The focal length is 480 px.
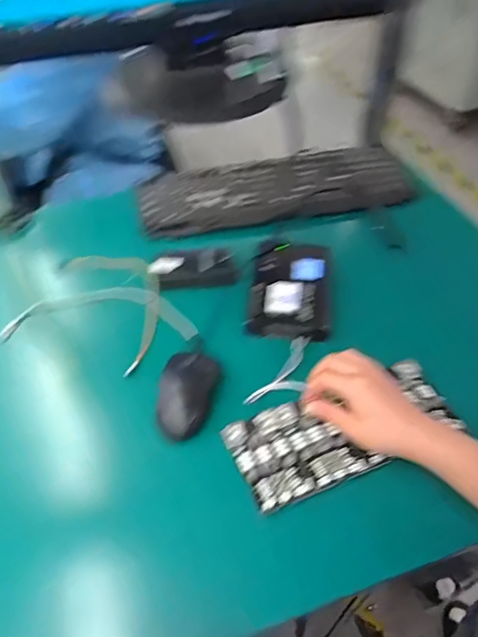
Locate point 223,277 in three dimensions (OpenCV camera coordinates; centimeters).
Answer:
(-2.1, -5.2, 62.0)

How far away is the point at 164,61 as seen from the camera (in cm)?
63.1

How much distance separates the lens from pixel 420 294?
2.713 feet

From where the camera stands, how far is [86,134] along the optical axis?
106.9 cm

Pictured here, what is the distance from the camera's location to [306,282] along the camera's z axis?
61.3 centimetres

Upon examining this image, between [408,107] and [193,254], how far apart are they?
2.035 m

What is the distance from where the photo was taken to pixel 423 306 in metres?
0.839

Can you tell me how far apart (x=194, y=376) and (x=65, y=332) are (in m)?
0.211

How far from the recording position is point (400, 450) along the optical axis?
43.8cm

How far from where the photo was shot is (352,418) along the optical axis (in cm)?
45.0

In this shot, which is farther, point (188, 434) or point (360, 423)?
point (188, 434)

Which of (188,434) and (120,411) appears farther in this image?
(120,411)

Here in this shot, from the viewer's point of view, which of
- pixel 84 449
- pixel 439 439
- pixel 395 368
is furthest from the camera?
pixel 84 449

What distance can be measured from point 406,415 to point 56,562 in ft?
1.487

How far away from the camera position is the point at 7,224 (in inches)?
28.38

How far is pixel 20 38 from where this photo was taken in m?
0.529

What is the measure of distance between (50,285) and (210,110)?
1.042ft

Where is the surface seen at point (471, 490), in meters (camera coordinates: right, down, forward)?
(0.202, 0.150, 0.414)

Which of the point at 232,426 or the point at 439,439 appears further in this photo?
the point at 232,426

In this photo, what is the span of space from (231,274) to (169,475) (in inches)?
10.77

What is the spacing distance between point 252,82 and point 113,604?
684 millimetres

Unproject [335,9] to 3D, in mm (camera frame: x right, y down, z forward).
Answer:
(126, -403, 647)

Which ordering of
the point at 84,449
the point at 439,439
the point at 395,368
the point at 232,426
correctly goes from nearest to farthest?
the point at 439,439, the point at 232,426, the point at 395,368, the point at 84,449
